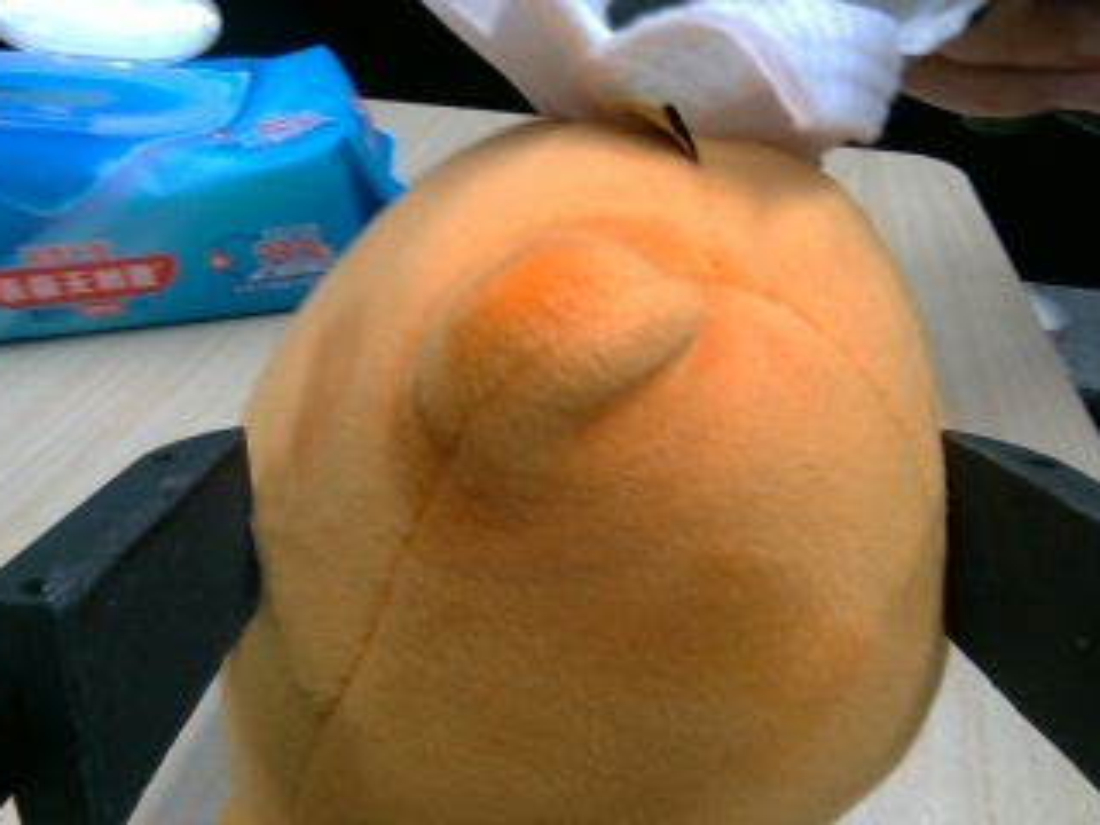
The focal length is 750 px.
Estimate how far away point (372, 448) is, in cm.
7.7
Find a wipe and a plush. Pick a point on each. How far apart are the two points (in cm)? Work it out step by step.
Wipe: pixel (775, 70), depth ≈ 8.9 cm
Plush: pixel (596, 465), depth ≈ 7.0 cm
Offset in the image plane ≈ 5.2 cm
Depth offset = 8.9 − 7.0 = 1.9 cm
Straight-line distance = √(offset in the image plane² + depth offset²) = √(5.2² + 1.9²) = 5.5 cm
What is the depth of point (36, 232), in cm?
22.5
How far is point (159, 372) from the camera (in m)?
0.241
